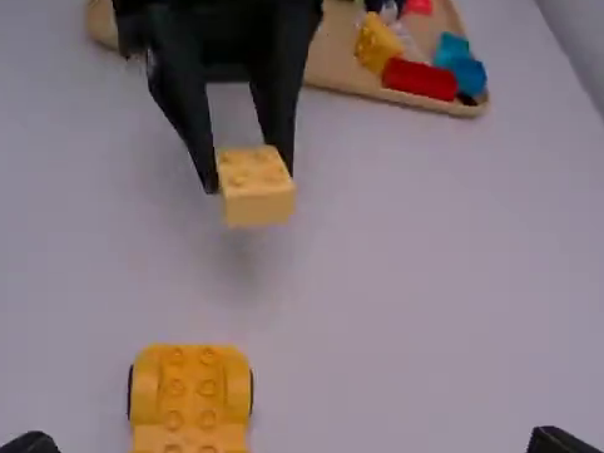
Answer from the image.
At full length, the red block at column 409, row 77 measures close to 70 mm.
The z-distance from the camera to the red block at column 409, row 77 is 450 mm.
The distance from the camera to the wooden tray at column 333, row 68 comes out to 462 mm.
